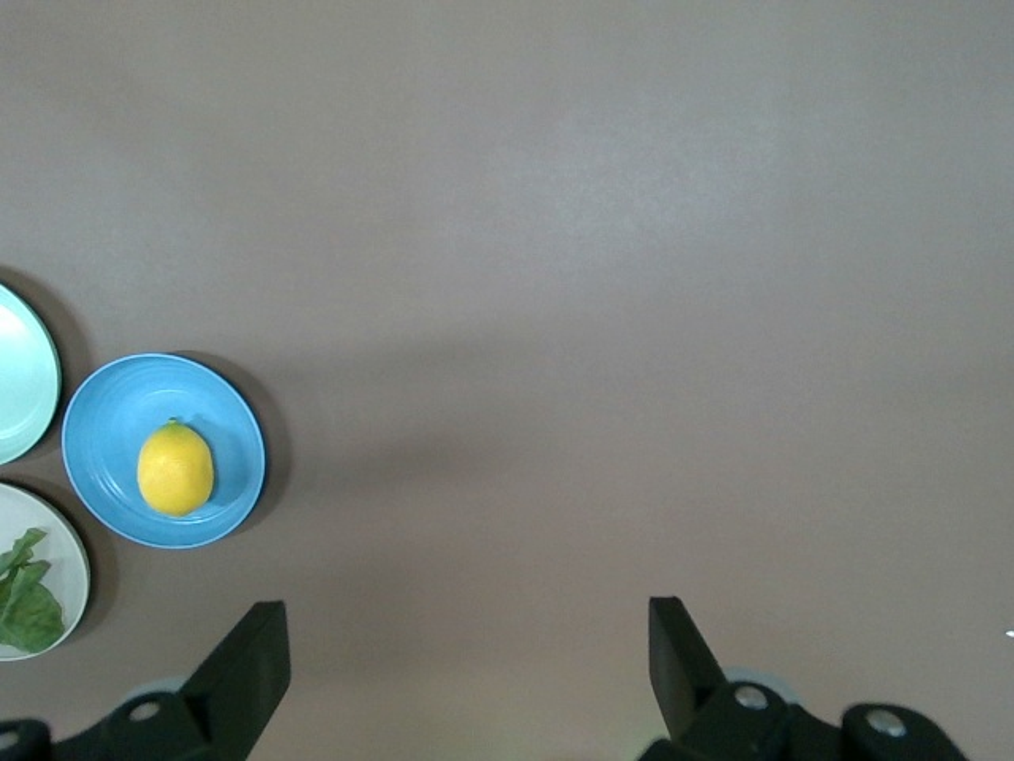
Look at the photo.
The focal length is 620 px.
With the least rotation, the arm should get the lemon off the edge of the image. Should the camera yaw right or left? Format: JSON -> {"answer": "right"}
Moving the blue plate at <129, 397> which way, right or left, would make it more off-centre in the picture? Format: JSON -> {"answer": "left"}
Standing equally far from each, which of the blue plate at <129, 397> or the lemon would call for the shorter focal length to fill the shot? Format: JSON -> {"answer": "the blue plate"}
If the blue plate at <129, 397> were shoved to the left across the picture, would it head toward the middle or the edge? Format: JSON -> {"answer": "the edge"}
